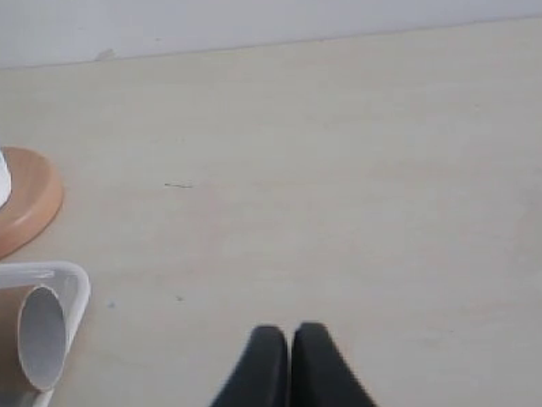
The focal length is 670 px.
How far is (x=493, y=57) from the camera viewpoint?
0.58m

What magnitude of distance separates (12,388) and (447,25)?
50.0 cm

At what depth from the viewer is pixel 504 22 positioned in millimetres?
635

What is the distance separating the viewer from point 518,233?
39.3 cm

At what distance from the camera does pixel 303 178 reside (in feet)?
1.54

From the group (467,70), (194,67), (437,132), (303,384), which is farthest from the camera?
(194,67)

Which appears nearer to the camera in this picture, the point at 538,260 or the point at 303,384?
the point at 303,384

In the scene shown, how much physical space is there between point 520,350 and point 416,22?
396 millimetres

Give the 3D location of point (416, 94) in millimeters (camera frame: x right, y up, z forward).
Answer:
(119, 89, 545)

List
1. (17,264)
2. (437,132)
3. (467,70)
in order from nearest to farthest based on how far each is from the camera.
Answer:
(17,264), (437,132), (467,70)

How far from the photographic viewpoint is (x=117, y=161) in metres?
0.52

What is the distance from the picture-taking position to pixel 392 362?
33.1 centimetres

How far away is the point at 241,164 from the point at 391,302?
0.18 m

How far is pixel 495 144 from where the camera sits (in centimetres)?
47.2

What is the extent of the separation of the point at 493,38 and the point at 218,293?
382mm

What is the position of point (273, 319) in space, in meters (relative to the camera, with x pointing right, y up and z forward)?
(0.001, -0.063, 0.366)

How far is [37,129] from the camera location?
1.909ft

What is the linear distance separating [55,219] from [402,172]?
0.24m

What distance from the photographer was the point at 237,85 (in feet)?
1.98

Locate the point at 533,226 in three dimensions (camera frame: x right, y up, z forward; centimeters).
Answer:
(15.6, -1.4, 39.7)

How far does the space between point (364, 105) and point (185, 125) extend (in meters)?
0.15

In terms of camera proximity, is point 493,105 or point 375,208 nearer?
point 375,208

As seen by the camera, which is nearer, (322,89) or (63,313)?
(63,313)
